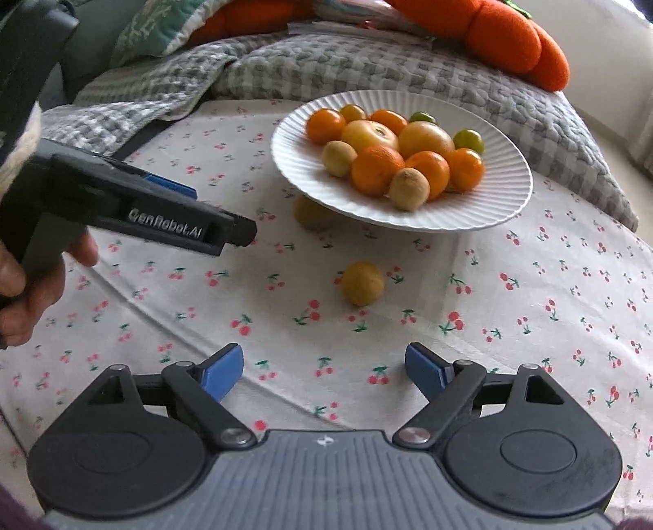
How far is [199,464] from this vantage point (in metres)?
0.04

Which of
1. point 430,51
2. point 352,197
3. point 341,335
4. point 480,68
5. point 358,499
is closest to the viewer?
point 358,499

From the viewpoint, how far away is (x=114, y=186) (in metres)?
0.08

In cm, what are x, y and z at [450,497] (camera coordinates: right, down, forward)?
(2.1, 3.7, 3.8)

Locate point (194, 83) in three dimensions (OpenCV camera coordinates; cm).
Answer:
(-18.2, -27.2, 33.4)

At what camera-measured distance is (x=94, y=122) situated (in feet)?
0.91

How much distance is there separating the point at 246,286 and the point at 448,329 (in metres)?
0.13

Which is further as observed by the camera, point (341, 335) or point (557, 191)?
point (557, 191)

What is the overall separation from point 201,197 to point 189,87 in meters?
0.23

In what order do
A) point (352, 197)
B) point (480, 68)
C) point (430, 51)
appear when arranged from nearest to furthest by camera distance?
point (352, 197)
point (480, 68)
point (430, 51)

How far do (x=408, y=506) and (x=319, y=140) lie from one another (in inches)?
9.68

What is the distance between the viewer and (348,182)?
21.2 cm

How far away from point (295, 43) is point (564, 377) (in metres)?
0.50

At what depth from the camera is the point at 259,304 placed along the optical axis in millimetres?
184

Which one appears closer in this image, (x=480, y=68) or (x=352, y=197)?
(x=352, y=197)

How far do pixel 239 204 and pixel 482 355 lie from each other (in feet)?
0.69

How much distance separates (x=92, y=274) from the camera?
0.20m

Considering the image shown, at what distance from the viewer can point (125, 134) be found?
28.0 centimetres

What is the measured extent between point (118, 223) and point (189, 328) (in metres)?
0.10

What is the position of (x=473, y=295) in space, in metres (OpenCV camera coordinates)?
(0.097, 0.012, 0.182)

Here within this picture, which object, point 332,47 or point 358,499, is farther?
point 332,47

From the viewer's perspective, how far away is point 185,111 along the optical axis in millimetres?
345

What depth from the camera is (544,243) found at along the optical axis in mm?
211
